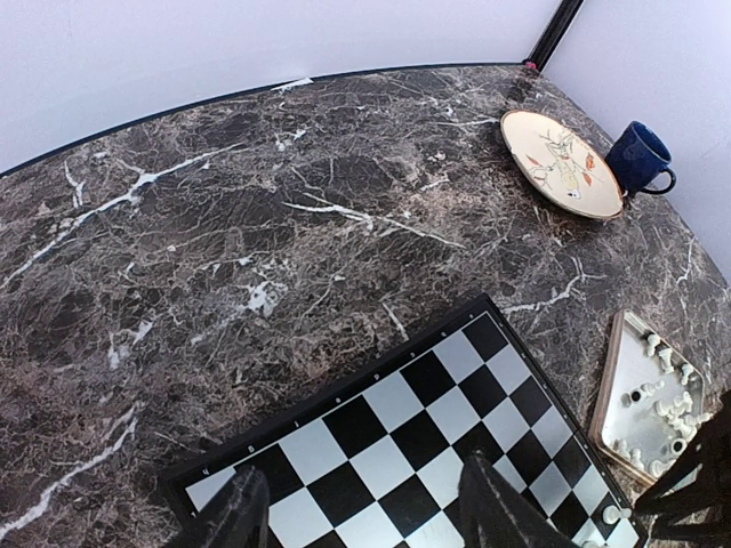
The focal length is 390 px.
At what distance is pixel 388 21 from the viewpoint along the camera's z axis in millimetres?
458

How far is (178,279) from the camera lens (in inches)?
10.86

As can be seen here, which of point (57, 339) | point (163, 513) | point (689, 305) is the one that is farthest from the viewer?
point (689, 305)

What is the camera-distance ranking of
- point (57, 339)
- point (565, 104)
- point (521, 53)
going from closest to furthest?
point (57, 339), point (565, 104), point (521, 53)

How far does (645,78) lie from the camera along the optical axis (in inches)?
21.58

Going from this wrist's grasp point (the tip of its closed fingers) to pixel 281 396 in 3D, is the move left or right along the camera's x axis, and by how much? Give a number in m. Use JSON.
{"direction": "left", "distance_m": 0.052}

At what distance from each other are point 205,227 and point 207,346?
0.103 metres

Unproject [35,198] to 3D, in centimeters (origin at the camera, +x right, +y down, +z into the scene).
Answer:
(-29.7, -7.2, 27.6)

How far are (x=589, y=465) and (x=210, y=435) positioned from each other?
28.9 cm

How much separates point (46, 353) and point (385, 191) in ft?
1.069

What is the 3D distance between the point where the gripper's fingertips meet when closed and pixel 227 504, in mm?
37

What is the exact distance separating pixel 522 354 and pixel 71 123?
48.9 cm

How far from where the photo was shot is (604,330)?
350 millimetres

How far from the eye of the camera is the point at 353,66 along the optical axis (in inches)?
19.65

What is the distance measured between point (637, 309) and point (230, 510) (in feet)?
1.564

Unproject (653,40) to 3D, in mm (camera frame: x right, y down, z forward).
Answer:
(564, -445, 496)

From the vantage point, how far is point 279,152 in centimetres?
36.7

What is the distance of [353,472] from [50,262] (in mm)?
282

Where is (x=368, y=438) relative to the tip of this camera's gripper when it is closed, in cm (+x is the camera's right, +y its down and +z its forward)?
(0.6, 4.9, 14.1)

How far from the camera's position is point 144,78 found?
335mm

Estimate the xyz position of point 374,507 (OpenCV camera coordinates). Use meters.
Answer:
(0.011, 0.142, 0.211)

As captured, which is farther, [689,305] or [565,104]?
[565,104]

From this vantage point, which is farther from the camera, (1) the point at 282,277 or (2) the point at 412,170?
(2) the point at 412,170

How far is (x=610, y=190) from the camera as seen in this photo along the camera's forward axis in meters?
0.462

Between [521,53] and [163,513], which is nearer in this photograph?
[163,513]

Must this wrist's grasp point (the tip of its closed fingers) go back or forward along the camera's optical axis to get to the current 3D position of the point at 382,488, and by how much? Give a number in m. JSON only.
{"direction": "forward", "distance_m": 0.126}

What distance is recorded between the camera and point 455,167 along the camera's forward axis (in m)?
0.419
